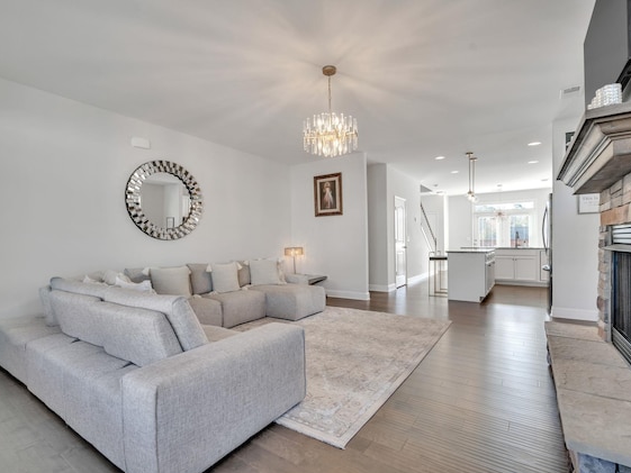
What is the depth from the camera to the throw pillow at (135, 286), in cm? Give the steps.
Edge pixels: (115, 285), (155, 291)
Actual span parallel to the image plane ≈ 33.7 cm
Span in the image = sqrt((155 - 115)^2 + (291 - 285)^2) = 40 px
Focal length ≈ 310 px
Distance = focal length * actual span / span in the image = 310 * 33.7 / 40 = 261.2 cm
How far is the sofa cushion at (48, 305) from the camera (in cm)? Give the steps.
Edge pixels: (43, 286), (51, 326)
Actual span parallel to the image plane ≈ 37.9 cm
Span in the image = sqrt((51 - 43)^2 + (326 - 286)^2) = 41 px
Distance = focal length * actual span / span in the image = 310 * 37.9 / 41 = 286.6 cm
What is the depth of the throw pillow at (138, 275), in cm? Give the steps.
Edge pixels: (123, 273), (149, 272)
Actual span parallel to the image plane ≈ 32.4 cm
Span in the image = sqrt((149 - 123)^2 + (273 - 272)^2) = 26 px
Distance = focal length * actual span / span in the image = 310 * 32.4 / 26 = 386.3 cm
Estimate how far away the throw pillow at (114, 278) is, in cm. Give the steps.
Edge pixels: (101, 277), (129, 279)
Actual span parallel to the image plane ≈ 30.1 cm
Span in the image = sqrt((129 - 101)^2 + (279 - 277)^2) = 28 px
Distance = focal length * actual span / span in the image = 310 * 30.1 / 28 = 333.2 cm
